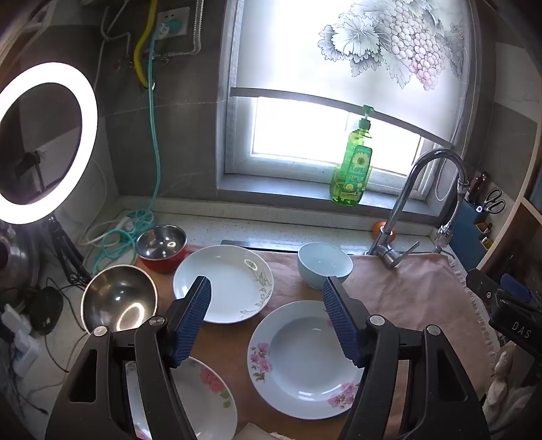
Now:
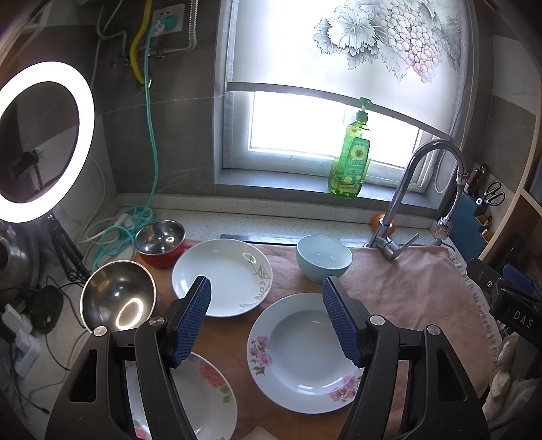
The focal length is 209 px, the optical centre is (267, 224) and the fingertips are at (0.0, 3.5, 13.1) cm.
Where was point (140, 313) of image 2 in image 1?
[141, 318]
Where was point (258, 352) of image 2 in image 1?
[259, 358]
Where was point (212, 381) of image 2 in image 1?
[213, 386]
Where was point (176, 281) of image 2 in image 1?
[177, 286]
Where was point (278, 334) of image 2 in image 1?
[278, 341]
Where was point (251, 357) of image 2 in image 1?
[252, 363]
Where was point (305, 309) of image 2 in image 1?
[306, 316]
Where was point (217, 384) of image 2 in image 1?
[218, 389]
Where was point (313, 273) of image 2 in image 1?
[314, 281]
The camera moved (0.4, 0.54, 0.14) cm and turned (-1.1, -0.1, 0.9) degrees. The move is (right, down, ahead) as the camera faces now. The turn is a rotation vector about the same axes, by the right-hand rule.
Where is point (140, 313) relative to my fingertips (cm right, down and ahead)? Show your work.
Match in image 1: (141, 318)
Lens distortion: too large to triangulate
Depth by eye ~ 26.2 cm
Right of the camera ~ -19.9 cm
Down from the camera ~ 14.0 cm
From the fingertips = (right, down, depth) - fingertips = (-19.9, 14.0, 26.2) - (0.0, 3.5, 13.1) = (-19.9, 10.5, 13.1) cm
Between the fingers? no
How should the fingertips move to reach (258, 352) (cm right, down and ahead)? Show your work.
Match in image 1: (259, 358)
Lens distortion: too large to triangulate
Depth by eye ~ 25.6 cm
Right of the camera ~ -1.2 cm
Down from the camera ~ 18.0 cm
From the fingertips = (right, down, depth) - fingertips = (-1.2, 18.0, 25.6) - (0.0, 3.5, 13.1) = (-1.2, 14.5, 12.5) cm
Between the fingers? no
